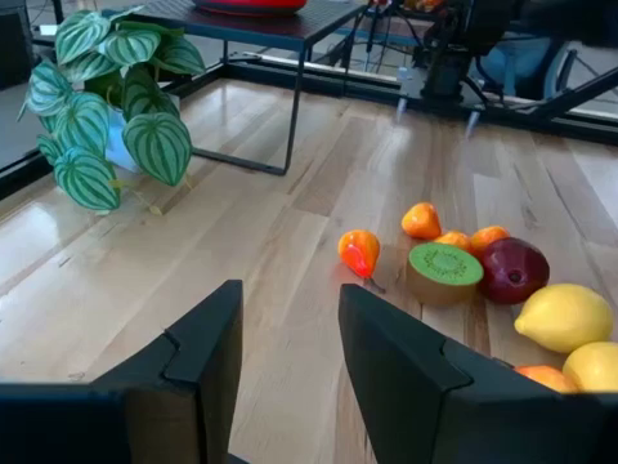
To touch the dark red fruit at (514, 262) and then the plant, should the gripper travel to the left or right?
left
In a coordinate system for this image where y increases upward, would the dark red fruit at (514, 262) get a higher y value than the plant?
no
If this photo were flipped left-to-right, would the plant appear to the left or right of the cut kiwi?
right
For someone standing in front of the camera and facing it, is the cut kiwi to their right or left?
left
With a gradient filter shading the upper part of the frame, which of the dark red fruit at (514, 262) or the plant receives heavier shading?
the plant
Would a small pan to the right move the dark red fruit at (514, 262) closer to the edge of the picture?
no
